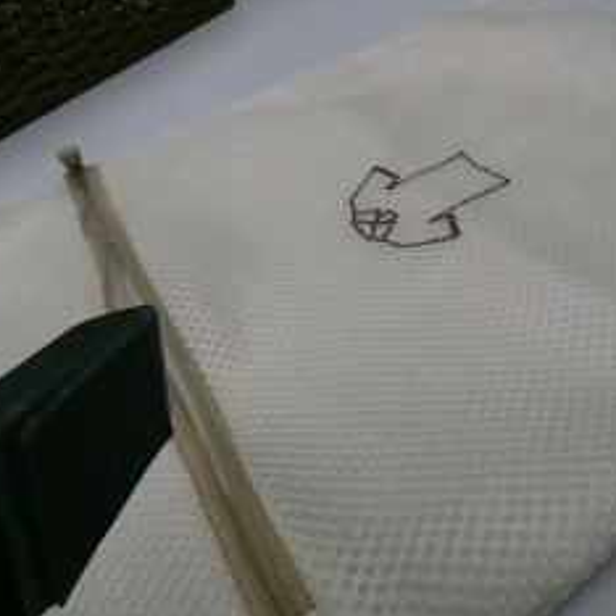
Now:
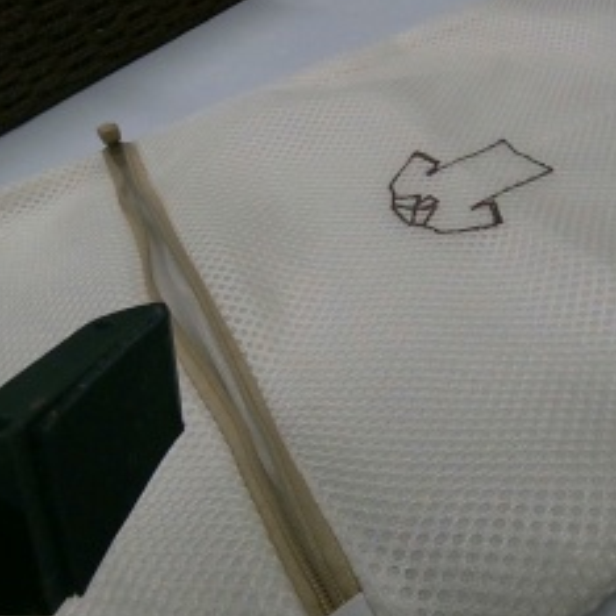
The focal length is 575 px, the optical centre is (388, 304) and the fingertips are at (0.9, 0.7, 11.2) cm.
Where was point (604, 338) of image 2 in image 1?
[558, 345]
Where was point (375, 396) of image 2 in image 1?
[332, 411]
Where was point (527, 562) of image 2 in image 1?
[480, 572]
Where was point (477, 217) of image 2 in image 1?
[435, 230]
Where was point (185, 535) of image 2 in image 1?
[140, 559]
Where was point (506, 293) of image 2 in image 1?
[464, 304]
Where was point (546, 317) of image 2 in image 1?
[502, 326]
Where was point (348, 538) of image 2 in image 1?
[302, 555]
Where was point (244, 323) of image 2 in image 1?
[203, 343]
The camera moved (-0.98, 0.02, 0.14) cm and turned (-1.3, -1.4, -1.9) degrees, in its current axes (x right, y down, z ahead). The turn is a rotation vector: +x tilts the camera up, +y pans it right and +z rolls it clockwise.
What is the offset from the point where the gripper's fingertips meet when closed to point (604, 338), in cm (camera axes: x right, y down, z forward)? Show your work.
Same point in image 1: (558, 345)
Lens distortion: small
With the camera's turn undone = (558, 345) rotated by (1.3, 1.4, 1.9) degrees = (572, 338)
Parallax in x = 572 - 604 = -32 px
Pixels from centre = 572 - 388 = 184 px
Depth = (focal length · move right - pixels from centre · move ahead) / parallax = (575 · (-0.98) - 184 · 0.14) / (-32) = (-563.5 - 25.76) / (-32) = -589.26 / (-32) = 18.4 cm
Right of the camera = (x - centre x) · depth / focal length = (604 - 388) · 18.4 / 575 = 6.9 cm
Down from the camera = (y - centre y) · depth / focal length = (338 - 304) · 18.4 / 575 = 1.1 cm
From the fingertips = (right, down, depth) - fingertips = (6.9, 1.1, 18.4) - (0.9, 0.7, 11.2) = (6.0, 0.4, 7.2) cm
Is that point where the fingertips would close? no
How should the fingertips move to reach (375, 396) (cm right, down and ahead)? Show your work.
Same point in image 1: (332, 411)
Lens distortion: small
With the camera's turn undone = (332, 411) rotated by (1.3, 1.4, 1.9) degrees = (343, 396)
Parallax in x = 343 - 375 = -32 px
Pixels from centre = 343 - 388 = -45 px
Depth = (focal length · move right - pixels from centre · move ahead) / parallax = (575 · (-0.98) - (-45) · 0.14) / (-32) = (-563.5 - (-6.3)) / (-32) = -557.2 / (-32) = 17.4 cm
Right of the camera = (x - centre x) · depth / focal length = (375 - 388) · 17.4 / 575 = -0.4 cm
Down from the camera = (y - centre y) · depth / focal length = (396 - 304) · 17.4 / 575 = 2.8 cm
From the fingertips = (right, down, depth) - fingertips = (-0.4, 2.8, 17.4) - (0.9, 0.7, 11.2) = (-1.3, 2.1, 6.2) cm
Is that point where the fingertips would close? no
